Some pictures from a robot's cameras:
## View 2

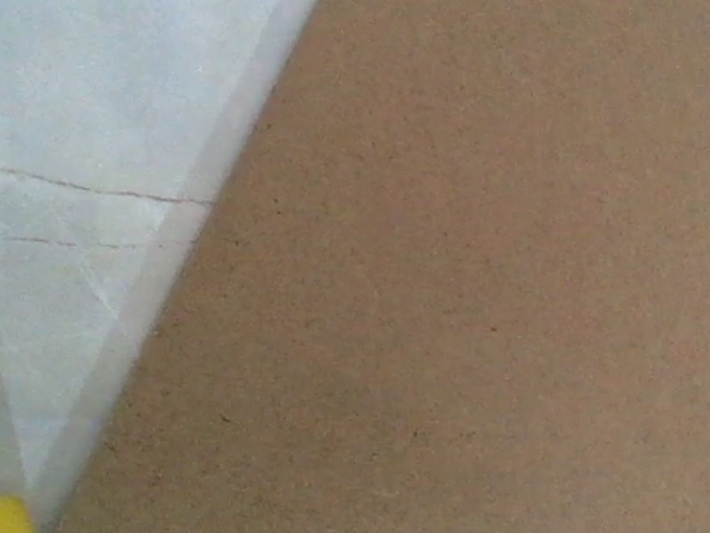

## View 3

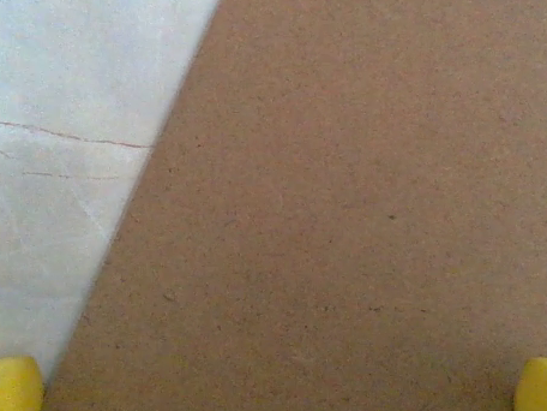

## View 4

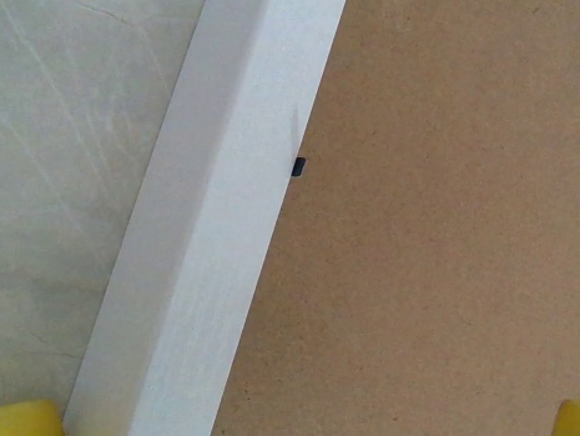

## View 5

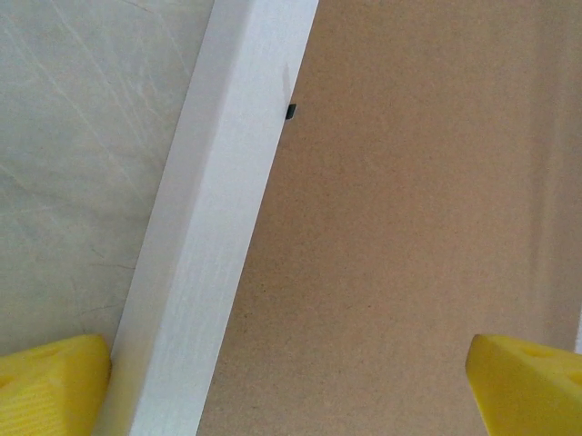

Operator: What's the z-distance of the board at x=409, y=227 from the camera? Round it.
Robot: 0.17 m
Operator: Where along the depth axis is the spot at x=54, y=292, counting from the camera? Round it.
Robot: 0.09 m
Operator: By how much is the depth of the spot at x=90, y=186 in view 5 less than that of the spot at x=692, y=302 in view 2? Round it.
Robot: 0.05 m
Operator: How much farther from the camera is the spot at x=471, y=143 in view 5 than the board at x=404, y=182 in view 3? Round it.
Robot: 0.10 m
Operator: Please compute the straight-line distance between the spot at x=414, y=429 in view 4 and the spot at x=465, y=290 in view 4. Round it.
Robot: 0.06 m
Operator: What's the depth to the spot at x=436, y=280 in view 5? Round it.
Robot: 0.21 m
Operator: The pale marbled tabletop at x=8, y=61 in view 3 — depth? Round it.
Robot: 0.09 m
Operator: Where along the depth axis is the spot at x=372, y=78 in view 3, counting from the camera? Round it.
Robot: 0.11 m
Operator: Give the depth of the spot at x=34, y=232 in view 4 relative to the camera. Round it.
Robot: 0.09 m
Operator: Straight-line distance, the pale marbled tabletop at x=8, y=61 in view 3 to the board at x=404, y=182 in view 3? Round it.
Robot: 0.09 m
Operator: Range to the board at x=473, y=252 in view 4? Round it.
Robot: 0.19 m
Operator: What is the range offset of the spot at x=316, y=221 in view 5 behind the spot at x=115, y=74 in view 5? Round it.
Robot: 0.05 m
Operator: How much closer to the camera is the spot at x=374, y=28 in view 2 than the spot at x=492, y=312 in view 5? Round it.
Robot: 0.14 m
